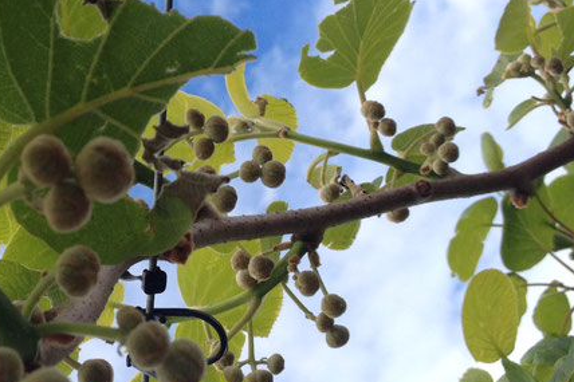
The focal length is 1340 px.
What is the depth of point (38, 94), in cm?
39.6
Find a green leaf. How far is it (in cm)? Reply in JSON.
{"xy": [86, 67], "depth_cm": 39.1}
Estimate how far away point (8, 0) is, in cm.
38.6
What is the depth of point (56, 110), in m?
0.399
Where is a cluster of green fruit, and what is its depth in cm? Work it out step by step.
Pixel: (74, 178)
Endpoints: (27, 185), (134, 169)
Apparent span = √((134 − 27)² + (185 − 169)²) = 108 px
Physical span ≈ 2.9 cm
Depth = focal length × physical span / apparent span = 1340 × 2.9 / 108 = 36.0 cm
